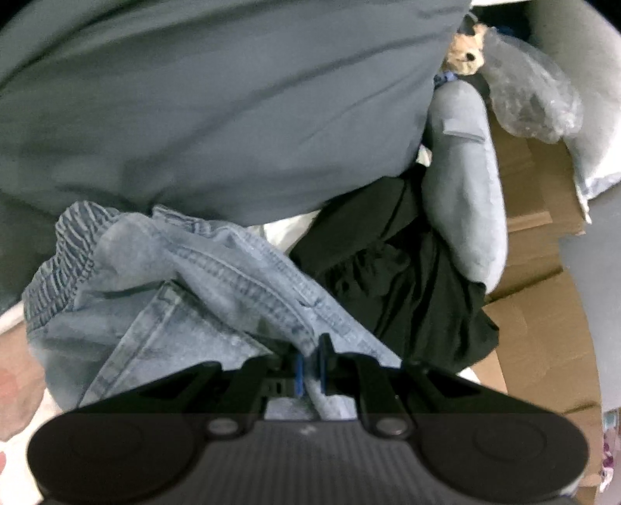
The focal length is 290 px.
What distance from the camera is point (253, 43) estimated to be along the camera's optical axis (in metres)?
0.12

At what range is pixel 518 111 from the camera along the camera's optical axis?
10.81 inches

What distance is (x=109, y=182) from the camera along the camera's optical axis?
0.16 m

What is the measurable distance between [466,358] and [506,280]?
0.911ft

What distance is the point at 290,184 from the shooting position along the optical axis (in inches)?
9.12

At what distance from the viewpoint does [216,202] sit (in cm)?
21.9

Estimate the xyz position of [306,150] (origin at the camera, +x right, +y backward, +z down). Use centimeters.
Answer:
(0.3, -20.7, -8.1)

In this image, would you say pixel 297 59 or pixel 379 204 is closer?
pixel 297 59

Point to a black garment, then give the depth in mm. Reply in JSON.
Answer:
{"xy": [408, 280], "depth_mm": 290}

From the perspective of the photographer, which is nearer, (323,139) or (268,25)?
(268,25)

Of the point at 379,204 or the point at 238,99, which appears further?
the point at 379,204

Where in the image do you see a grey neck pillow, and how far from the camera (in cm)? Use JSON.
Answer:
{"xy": [462, 187], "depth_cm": 24.6}

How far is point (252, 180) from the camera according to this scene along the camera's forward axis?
0.21 meters

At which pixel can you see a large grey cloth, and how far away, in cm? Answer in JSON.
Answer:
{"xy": [217, 101], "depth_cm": 14.6}

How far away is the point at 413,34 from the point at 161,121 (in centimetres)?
18.2

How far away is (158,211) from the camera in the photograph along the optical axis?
0.627ft

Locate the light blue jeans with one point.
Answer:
[186, 284]

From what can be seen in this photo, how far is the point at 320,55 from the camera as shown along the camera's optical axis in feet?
0.47

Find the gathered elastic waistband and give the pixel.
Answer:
(66, 253)

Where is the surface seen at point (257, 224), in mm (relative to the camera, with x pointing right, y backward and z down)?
(-41, -259, -30)

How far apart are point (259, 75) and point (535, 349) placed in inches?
24.82

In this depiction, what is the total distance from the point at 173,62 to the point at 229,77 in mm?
35
